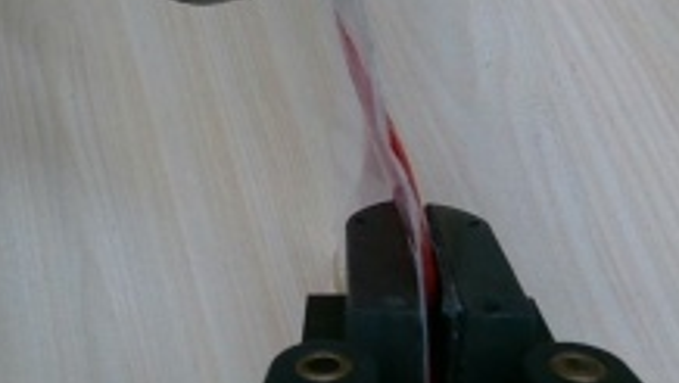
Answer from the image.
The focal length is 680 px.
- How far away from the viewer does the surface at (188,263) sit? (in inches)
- Estimated at 10.7 in.
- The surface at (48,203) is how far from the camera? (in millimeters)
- It's about 277 mm away.
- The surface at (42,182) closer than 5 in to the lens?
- No.
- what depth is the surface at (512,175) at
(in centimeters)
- I'd say 28.2 cm.
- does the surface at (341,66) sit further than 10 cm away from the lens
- Yes.
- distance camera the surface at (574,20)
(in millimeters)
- The camera is 301 mm from the surface at (574,20).
